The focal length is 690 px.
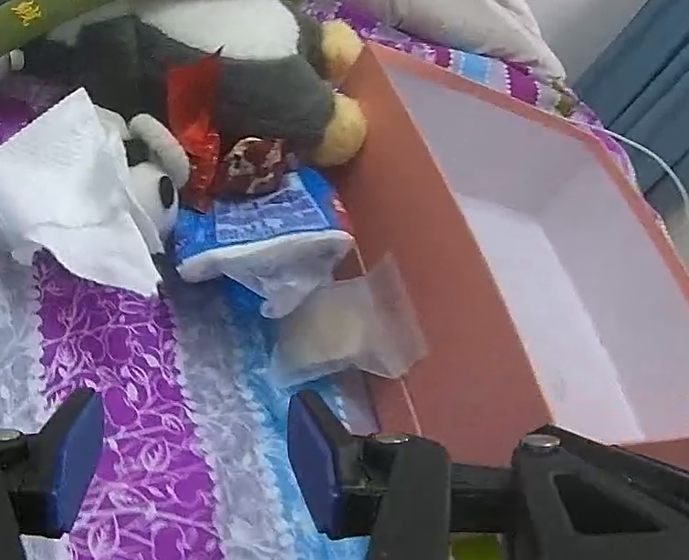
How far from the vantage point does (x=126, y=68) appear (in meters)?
0.422

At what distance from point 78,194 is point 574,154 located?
0.512m

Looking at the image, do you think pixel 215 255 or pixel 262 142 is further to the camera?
pixel 262 142

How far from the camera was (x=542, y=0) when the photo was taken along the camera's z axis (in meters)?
2.116

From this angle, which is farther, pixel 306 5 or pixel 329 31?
pixel 306 5

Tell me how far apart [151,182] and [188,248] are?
0.147 ft

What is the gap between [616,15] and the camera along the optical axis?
2284 mm

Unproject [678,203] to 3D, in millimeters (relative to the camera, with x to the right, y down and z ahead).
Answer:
(1294, -269, 2388)

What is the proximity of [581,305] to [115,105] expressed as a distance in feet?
1.571

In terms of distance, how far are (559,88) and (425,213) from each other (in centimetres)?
76.7

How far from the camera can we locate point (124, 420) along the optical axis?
0.327 metres

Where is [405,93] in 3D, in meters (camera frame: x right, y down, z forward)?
(0.054, -0.152, 0.552)

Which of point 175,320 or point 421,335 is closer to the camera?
point 175,320

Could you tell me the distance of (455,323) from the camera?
1.275 ft

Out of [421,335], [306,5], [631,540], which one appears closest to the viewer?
[631,540]

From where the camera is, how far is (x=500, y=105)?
1.952 feet

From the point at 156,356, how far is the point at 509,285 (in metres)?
0.361

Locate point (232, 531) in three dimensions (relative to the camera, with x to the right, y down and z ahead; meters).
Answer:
(-0.052, 0.125, 0.322)

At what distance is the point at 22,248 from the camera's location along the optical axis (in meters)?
0.313

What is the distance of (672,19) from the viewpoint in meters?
2.221

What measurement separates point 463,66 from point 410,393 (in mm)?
573

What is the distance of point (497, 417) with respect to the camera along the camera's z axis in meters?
0.350

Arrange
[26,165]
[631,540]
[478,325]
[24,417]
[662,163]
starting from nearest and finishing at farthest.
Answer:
[631,540] → [24,417] → [26,165] → [478,325] → [662,163]
